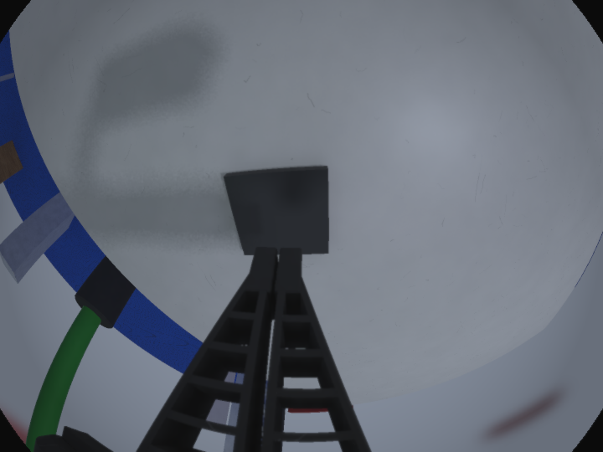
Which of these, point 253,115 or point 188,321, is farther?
point 188,321

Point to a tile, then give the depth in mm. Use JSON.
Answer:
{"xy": [280, 208], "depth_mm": 123}

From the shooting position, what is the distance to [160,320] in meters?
2.12

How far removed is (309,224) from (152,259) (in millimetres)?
144

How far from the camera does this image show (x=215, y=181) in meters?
0.12

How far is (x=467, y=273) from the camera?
0.16 m

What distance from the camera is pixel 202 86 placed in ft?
0.29

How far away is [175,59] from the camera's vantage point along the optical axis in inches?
3.10

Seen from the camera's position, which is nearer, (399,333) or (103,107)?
(103,107)

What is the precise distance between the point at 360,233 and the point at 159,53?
0.16 m

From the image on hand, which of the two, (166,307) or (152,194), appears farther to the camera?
(166,307)

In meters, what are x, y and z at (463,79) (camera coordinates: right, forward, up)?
(0.088, 0.077, 0.080)

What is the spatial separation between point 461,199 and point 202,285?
0.21m

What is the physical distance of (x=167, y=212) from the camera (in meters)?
0.13

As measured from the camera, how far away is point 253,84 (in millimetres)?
90

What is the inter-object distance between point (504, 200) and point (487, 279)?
95 millimetres

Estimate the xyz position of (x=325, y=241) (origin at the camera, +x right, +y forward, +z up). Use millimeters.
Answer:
(15, 134, -10)

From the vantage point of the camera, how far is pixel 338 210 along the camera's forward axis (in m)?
0.13
